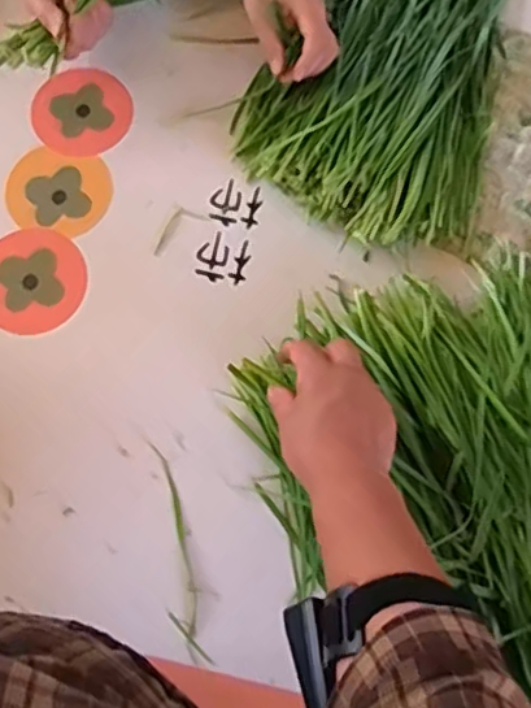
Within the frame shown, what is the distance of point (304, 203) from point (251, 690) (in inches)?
16.54

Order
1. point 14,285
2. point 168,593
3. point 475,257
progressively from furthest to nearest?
1. point 475,257
2. point 14,285
3. point 168,593

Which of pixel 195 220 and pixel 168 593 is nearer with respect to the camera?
pixel 168 593

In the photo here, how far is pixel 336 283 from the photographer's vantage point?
0.670m

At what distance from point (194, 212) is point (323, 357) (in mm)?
231

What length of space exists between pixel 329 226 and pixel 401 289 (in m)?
0.095

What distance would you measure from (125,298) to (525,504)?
354 mm

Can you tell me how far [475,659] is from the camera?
349 mm

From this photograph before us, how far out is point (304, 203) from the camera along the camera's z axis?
676 millimetres

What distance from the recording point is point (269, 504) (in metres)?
0.600

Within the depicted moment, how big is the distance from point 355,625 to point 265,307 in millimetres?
324

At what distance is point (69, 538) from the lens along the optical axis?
1.877 ft

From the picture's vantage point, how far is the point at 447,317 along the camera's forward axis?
0.634m

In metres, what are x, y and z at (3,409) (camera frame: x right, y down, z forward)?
(-0.214, 0.046, 0.588)

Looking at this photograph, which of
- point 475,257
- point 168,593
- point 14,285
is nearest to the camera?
point 168,593

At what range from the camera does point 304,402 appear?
48.9 cm

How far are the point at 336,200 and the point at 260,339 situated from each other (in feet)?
0.462

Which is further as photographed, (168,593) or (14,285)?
(14,285)

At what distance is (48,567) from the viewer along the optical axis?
56.4cm

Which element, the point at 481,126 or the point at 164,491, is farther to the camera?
the point at 481,126

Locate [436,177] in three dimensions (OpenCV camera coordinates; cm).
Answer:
(15.0, -15.7, 68.5)

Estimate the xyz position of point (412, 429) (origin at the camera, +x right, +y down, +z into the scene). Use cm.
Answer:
(11.0, 5.7, 58.8)

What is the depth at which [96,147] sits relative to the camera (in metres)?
0.681
